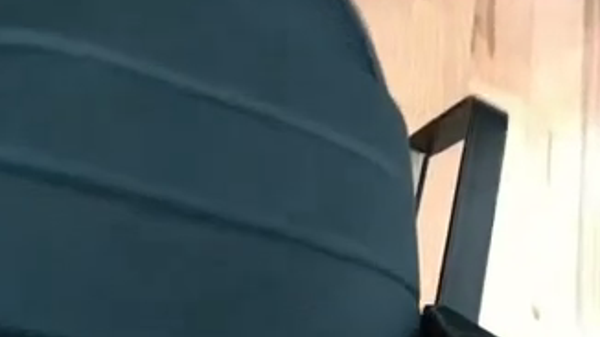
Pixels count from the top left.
If a curtain were drawn across the photo starting from the left edge, would the black slide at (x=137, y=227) be hidden before the centre is?
yes
Is it true that the black slide is anywhere but the right half of the image?
yes
